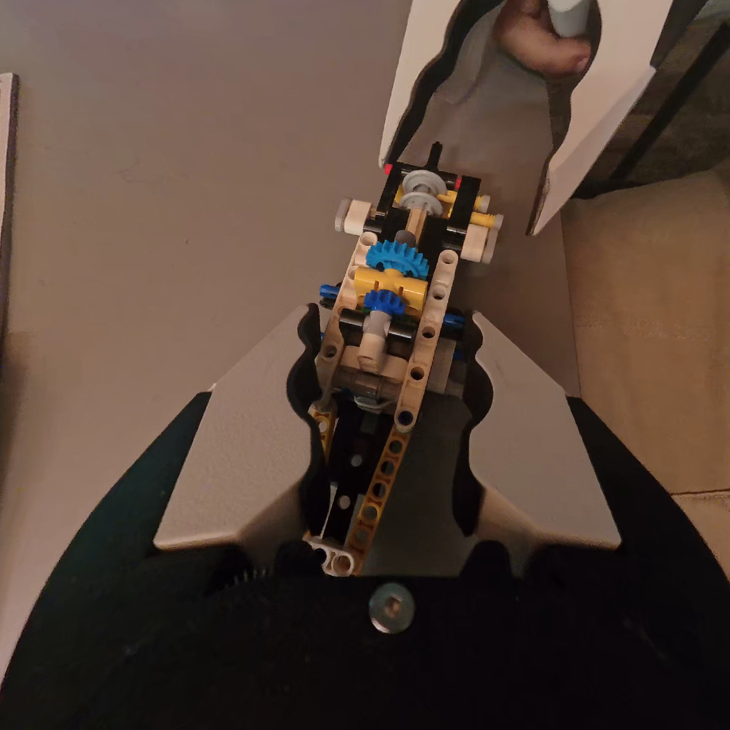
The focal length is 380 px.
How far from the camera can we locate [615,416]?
0.195 metres

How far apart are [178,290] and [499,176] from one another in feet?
0.583

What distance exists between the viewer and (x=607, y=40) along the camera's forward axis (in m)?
0.121

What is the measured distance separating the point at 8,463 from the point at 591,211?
1.154 feet

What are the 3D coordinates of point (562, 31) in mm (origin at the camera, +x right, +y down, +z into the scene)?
(93, -156, 162)

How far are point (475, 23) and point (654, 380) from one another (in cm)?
19.6

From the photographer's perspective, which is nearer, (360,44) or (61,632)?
(61,632)

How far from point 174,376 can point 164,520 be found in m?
0.134

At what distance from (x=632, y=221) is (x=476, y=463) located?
0.784 feet

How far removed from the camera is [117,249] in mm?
209

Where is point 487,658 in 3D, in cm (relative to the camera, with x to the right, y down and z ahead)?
(1.5, 3.5, 4.6)

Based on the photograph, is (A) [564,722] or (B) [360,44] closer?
(A) [564,722]

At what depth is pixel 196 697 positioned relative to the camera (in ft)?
0.150

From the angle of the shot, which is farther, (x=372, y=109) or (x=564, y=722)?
(x=372, y=109)

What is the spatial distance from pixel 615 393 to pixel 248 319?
0.200m

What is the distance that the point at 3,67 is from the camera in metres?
0.246

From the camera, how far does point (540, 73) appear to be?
203mm

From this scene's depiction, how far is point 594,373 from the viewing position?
0.668 ft

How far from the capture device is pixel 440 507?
162 mm

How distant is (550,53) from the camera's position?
0.574 feet

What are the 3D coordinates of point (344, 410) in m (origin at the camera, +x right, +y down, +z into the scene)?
(-0.007, 0.018, 0.151)
